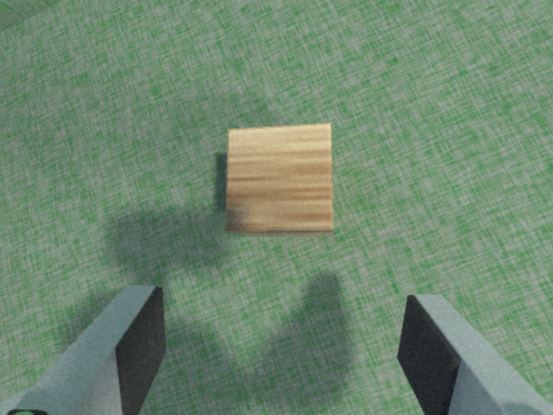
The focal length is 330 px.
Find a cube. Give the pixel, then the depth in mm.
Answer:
(280,181), 139 mm

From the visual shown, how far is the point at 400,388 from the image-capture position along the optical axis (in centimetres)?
16.1

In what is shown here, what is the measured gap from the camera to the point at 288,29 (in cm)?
19.9

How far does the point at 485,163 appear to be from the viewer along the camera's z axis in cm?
16.9

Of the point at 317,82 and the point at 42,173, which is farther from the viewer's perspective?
the point at 42,173

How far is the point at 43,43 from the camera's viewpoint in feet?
0.753

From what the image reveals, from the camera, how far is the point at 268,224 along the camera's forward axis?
0.137 metres

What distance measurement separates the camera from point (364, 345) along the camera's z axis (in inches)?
6.54

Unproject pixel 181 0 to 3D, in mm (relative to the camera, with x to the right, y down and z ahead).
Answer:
(-61, -134, 215)

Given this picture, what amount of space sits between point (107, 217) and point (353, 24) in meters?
0.185

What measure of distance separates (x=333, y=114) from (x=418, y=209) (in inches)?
2.72

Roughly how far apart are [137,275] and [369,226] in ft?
0.439

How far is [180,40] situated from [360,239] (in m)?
0.165

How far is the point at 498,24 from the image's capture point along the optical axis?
178 millimetres

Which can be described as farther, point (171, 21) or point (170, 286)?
point (171, 21)

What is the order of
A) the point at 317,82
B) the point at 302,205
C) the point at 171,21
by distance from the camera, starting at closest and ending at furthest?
the point at 302,205
the point at 317,82
the point at 171,21

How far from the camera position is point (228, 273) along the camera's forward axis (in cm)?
18.3

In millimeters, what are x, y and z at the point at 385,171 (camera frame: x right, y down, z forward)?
(58, -19, 177)
